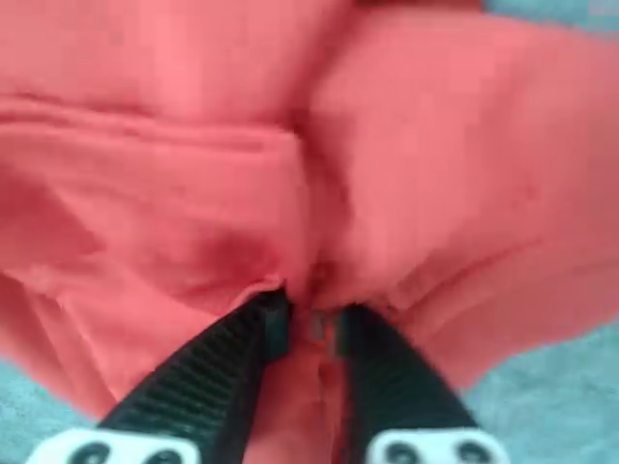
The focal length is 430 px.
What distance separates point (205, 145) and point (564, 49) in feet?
0.269

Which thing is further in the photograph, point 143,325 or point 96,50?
point 143,325

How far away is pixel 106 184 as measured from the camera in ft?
0.383

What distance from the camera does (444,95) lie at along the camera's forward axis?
96 millimetres

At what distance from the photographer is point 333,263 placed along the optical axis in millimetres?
120

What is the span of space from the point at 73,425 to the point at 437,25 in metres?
0.207

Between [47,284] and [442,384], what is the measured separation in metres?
0.120

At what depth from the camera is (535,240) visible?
11.0 centimetres

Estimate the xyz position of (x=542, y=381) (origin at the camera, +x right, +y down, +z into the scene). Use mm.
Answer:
(74, 50, 146)

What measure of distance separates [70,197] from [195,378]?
0.215 feet

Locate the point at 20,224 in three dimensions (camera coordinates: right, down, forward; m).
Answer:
(-0.085, -0.002, 0.124)

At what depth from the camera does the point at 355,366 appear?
0.098m

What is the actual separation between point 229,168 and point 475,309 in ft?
0.246

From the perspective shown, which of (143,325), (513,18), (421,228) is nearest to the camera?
(513,18)

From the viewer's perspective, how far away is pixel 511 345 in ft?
0.402

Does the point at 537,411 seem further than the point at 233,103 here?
Yes

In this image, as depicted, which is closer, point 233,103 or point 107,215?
point 233,103

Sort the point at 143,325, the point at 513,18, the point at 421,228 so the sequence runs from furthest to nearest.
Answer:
1. the point at 143,325
2. the point at 421,228
3. the point at 513,18

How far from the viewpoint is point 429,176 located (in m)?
0.104

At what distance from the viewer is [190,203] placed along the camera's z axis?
11.6cm

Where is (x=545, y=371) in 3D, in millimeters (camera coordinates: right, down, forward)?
(74, 46, 144)

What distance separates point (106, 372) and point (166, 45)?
4.39 inches

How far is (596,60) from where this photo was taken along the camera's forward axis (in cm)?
9.1
